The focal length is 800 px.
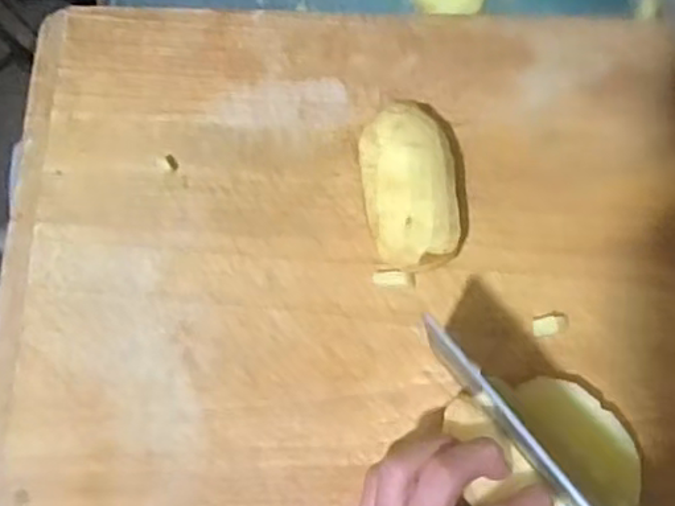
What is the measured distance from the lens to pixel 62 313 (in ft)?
1.494

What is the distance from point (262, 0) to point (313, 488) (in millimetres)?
300

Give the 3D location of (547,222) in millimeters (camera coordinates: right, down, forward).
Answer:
(118, -17, 443)

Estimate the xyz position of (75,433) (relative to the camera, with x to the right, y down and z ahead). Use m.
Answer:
(-0.131, 0.093, 0.433)

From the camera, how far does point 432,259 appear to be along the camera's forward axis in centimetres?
42.5

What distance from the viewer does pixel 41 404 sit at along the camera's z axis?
44.0cm

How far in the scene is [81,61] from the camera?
1.638ft

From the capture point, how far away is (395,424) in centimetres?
42.1

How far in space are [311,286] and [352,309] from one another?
2.6cm

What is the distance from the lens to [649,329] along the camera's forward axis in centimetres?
41.3

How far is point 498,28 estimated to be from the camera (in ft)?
1.586

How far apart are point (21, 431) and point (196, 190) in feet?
0.502

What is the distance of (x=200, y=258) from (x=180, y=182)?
0.045 metres

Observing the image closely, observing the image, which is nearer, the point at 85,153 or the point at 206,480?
the point at 206,480

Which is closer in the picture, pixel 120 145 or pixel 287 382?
pixel 287 382

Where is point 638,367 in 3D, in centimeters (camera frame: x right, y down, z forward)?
(16.0, 6.1, 40.9)

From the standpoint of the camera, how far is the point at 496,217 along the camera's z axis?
1.469 feet

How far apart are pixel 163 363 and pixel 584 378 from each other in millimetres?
224

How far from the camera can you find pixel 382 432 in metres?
0.421

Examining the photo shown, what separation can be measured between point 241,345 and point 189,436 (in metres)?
0.053
